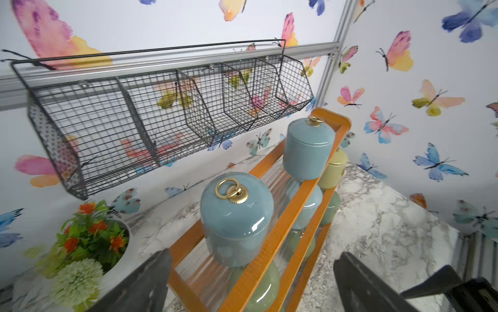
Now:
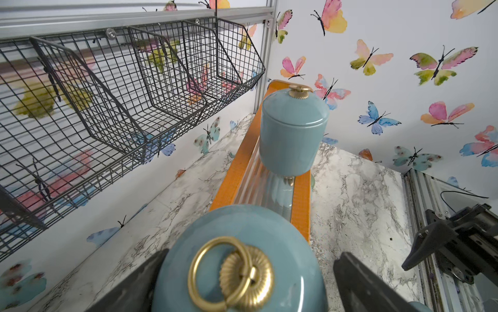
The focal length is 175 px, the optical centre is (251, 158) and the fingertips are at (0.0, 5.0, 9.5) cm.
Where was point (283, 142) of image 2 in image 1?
[297, 153]
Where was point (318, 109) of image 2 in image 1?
[326, 135]
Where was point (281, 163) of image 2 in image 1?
[294, 168]
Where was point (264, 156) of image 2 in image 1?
[284, 161]
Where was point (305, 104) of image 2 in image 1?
[316, 130]
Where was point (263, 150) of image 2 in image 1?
[284, 156]
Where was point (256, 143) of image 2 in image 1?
[283, 151]
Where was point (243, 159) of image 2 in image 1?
[271, 160]
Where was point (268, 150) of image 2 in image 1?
[287, 157]
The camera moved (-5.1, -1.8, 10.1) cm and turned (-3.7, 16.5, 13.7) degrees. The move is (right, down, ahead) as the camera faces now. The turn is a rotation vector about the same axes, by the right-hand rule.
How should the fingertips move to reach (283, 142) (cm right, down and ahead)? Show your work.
Match in image 1: (297, 153)
Lens distortion: small
With the camera's turn undone = (297, 153) rotated by (3.7, -16.5, -13.7) degrees = (242, 137)
Parallax in x = 242 - 283 = -41 px
Pixels from centre = 242 - 251 = -9 px
Depth = (focal length * move right - pixels from centre * move ahead) / parallax = (175 * (-5.1) - (-9) * 10.1) / (-41) = (-892.5 - (-90.9)) / (-41) = -801.6 / (-41) = 19.6 cm
Right of the camera = (x - centre x) * depth / focal length = (283 - 251) * 19.6 / 175 = 3.6 cm
Down from the camera = (y - centre y) * depth / focal length = (142 - 158) * 19.6 / 175 = -1.8 cm
Offset = (right, down, depth) - fingertips = (3.6, -1.8, 19.6) - (0.0, 5.0, 9.5) = (3.6, -6.8, 10.1) cm
Between the fingers? no
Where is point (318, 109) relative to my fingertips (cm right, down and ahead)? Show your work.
Match in image 1: (326, 135)
Lens distortion: small
With the camera's turn undone = (326, 135) rotated by (3.7, -16.5, -13.7) degrees = (264, 115)
Parallax in x = 264 - 318 = -54 px
Pixels from centre = 264 - 251 = 13 px
Depth = (focal length * move right - pixels from centre * move ahead) / parallax = (175 * (-5.1) - 13 * 10.1) / (-54) = (-892.5 - 131.3) / (-54) = -1023.8 / (-54) = 19.0 cm
Right of the camera ≈ 7.3 cm
Down from the camera ≈ -5.0 cm
Offset = (right, down, depth) - fingertips = (7.3, -5.0, 19.0) - (0.0, 5.0, 9.5) = (7.3, -10.0, 9.5) cm
Between the fingers? no
